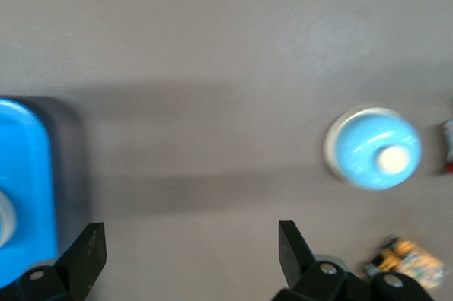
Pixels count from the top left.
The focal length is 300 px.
- required lateral move for the blue tray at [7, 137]: Left
- forward distance from the fingertips along the gripper's pointing direction to the blue tray: 8.9 centimeters
- up/down move to align with the blue tray (tool frame): 3.4 centimeters up
